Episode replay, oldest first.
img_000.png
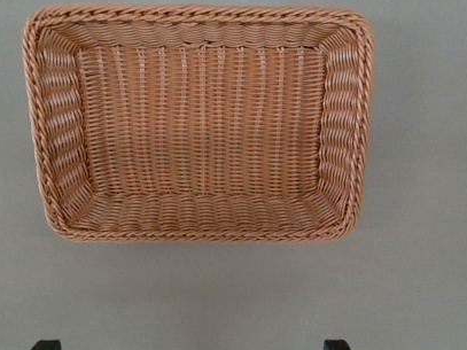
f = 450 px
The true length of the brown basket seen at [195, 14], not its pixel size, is 0.341m.
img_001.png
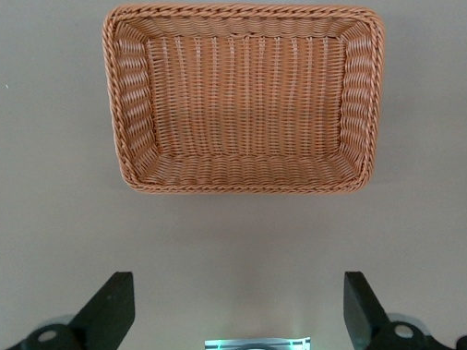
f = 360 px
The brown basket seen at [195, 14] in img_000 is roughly 0.239m across.
